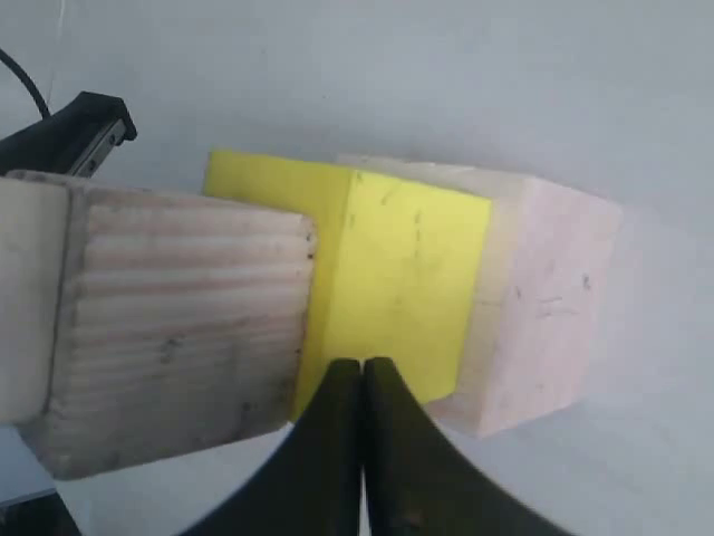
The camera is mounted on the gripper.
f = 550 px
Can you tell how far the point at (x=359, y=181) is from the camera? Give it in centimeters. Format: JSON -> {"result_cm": 12.1}
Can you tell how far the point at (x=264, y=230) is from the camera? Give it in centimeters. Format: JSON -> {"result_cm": 11.2}
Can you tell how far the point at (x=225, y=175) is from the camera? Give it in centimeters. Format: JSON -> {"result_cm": 15.2}
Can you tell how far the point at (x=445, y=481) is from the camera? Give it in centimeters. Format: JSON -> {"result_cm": 7.2}
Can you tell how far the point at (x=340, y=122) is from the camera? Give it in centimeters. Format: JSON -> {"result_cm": 32.5}
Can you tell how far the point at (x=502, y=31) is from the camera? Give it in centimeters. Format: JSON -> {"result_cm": 25.5}
